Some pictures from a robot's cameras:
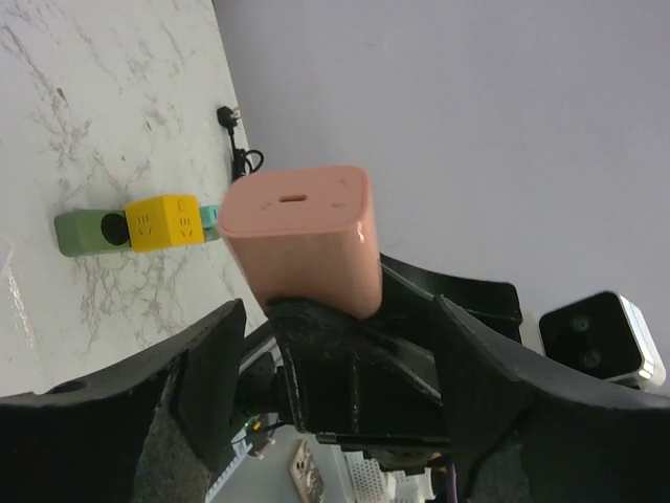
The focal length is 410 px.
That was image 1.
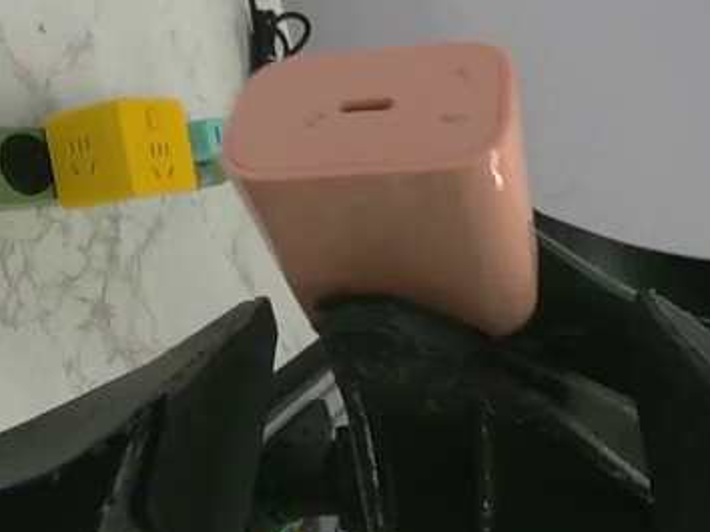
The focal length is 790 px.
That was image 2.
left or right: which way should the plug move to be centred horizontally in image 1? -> right
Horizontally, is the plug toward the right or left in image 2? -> left
